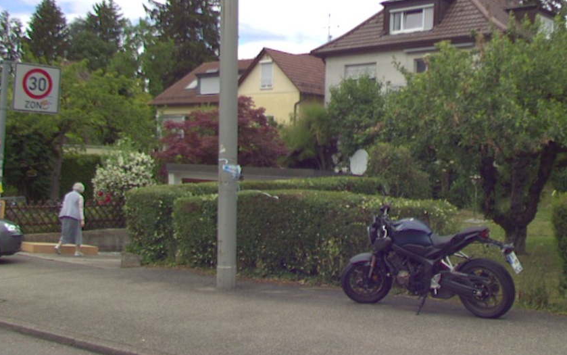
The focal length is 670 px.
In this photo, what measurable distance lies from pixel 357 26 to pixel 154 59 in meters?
37.9

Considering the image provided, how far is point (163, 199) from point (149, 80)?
56626 mm

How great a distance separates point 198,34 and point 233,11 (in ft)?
221

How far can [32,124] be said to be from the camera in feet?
68.4

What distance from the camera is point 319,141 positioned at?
911 inches

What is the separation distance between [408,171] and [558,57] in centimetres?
839

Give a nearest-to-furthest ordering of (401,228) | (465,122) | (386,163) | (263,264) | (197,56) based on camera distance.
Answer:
1. (401,228)
2. (465,122)
3. (263,264)
4. (386,163)
5. (197,56)

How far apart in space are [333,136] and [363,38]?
933 centimetres

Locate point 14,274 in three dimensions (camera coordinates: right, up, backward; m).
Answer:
(-4.20, -1.46, -10.98)

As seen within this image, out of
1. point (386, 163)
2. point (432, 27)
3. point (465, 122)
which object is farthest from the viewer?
point (432, 27)

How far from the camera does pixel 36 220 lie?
56.6 ft

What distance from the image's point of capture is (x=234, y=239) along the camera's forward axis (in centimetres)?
911

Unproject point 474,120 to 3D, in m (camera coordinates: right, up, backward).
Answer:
(2.50, 0.73, -8.64)

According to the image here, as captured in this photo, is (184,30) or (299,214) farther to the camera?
(184,30)

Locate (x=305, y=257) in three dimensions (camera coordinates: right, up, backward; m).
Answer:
(0.33, -1.10, -9.61)

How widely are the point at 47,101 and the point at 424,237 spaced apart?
5142 mm

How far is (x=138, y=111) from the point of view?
23.4 m

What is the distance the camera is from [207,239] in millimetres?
10859

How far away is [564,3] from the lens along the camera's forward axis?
10.5 metres

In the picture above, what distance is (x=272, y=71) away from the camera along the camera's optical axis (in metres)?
43.9

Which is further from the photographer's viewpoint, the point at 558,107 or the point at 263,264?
the point at 263,264

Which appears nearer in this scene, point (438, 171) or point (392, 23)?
point (438, 171)

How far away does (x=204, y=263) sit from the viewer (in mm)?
11059
